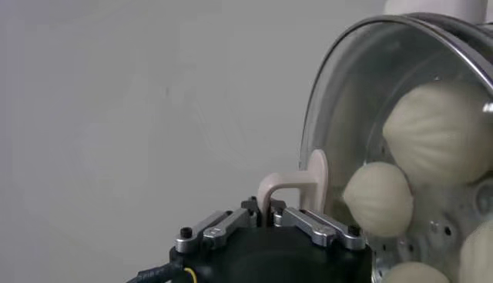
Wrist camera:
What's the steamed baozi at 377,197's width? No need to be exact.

6 centimeters

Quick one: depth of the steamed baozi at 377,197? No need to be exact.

24 centimeters

